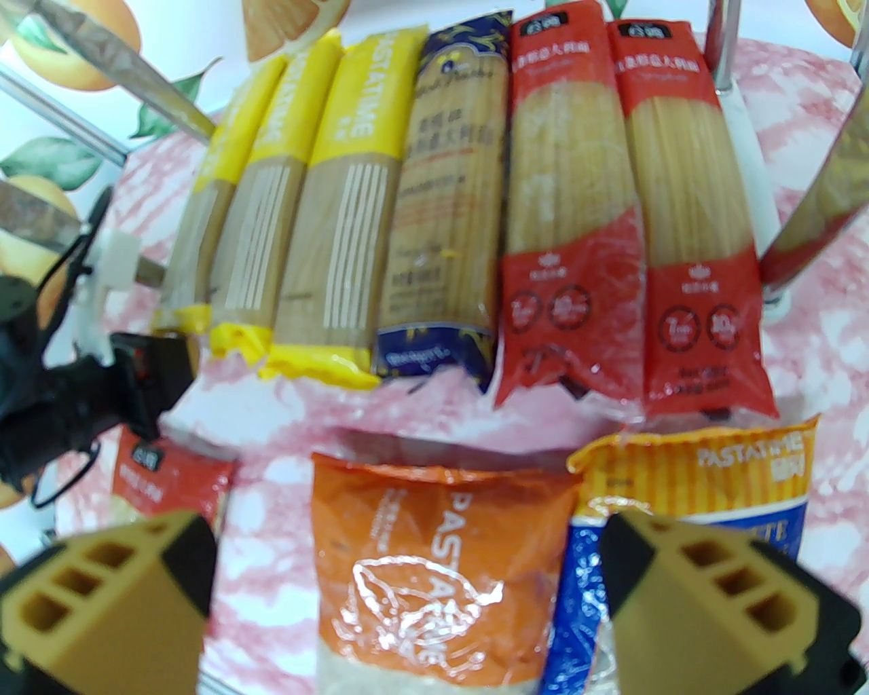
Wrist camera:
Is 'go right' good advice for getting the gripper to the yellow spaghetti pack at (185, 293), judging by the camera view?

No

Is the left half of the image free of the yellow spaghetti pack?

No

